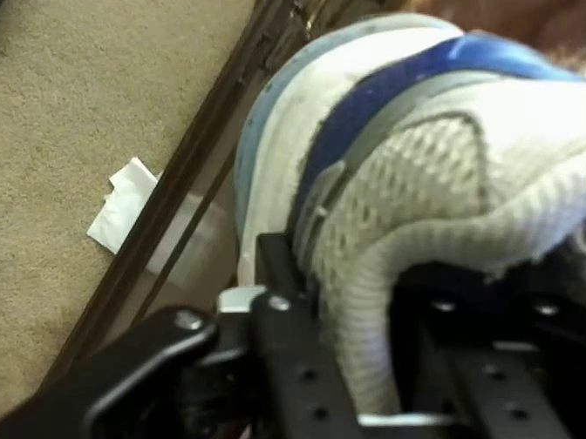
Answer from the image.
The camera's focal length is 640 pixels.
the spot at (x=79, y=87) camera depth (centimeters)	89.3
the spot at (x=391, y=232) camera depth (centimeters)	11.8
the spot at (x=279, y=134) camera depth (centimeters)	16.2
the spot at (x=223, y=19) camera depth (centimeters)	92.4
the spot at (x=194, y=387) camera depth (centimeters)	12.0
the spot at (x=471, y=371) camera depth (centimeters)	10.5
